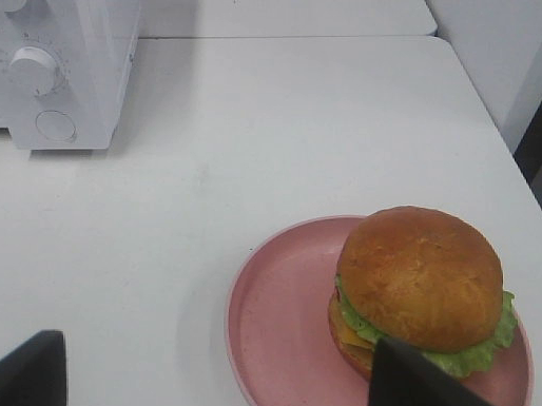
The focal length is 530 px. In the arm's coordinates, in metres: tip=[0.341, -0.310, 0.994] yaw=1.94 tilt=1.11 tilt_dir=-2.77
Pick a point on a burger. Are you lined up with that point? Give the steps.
Burger: at (419, 274)
Where the gripper would land, going straight down: below the picture
Error right in the picture ≈ 0.118 m
Error up in the picture ≈ 0.132 m
Picture right, in the arm's axes = (cos(yaw), sin(yaw)) = (cos(1.94), sin(1.94)) = (-0.361, 0.933)
Picture up, in the arm's axes = (-sin(yaw), cos(yaw)) = (-0.933, -0.361)
Move = error right × picture right + error up × picture up = 0.118 × (-0.361, 0.933) + 0.132 × (-0.933, -0.361) = (-0.166, 0.062) m
New position = tip + move = (0.341, -0.310) + (-0.166, 0.062) = (0.175, -0.248) m
Distance to move = √((-0.166)² + 0.062²) = 0.177 m
Lined up (within 0.02 m)? 0.177 ≥ 0.02, so no
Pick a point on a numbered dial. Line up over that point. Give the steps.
Numbered dial: at (35, 73)
Where the gripper would land, going straight down: below the picture
Error right in the picture ≈ -0.148 m
Error up in the picture ≈ 0.334 m
Picture right, in the arm's axes = (cos(yaw), sin(yaw)) = (cos(1.94), sin(1.94)) = (-0.361, 0.933)
Picture up, in the arm's axes = (-sin(yaw), cos(yaw)) = (-0.933, -0.361)
Move = error right × picture right + error up × picture up = -0.148 × (-0.361, 0.933) + 0.334 × (-0.933, -0.361) = (-0.258, -0.259) m
New position = tip + move = (0.341, -0.310) + (-0.258, -0.259) = (0.083, -0.569) m
Distance to move = √((-0.258)² + (-0.259)²) = 0.366 m
Already lined up (within 0.02 m)? 0.366 ≥ 0.02, so no
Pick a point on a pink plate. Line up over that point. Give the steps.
Pink plate: at (297, 382)
Where the gripper would land, going straight down: below the picture
Error right in the picture ≈ 0.054 m
Error up in the picture ≈ 0.113 m
Picture right, in the arm's axes = (cos(yaw), sin(yaw)) = (cos(1.94), sin(1.94)) = (-0.361, 0.933)
Picture up, in the arm's axes = (-sin(yaw), cos(yaw)) = (-0.933, -0.361)
Move = error right × picture right + error up × picture up = 0.054 × (-0.361, 0.933) + 0.113 × (-0.933, -0.361) = (-0.125, 0.010) m
New position = tip + move = (0.341, -0.310) + (-0.125, 0.010) = (0.216, -0.300) m
Distance to move = √((-0.125)² + 0.010²) = 0.125 m
Already lined up (within 0.02 m)? 0.125 ≥ 0.02, so no
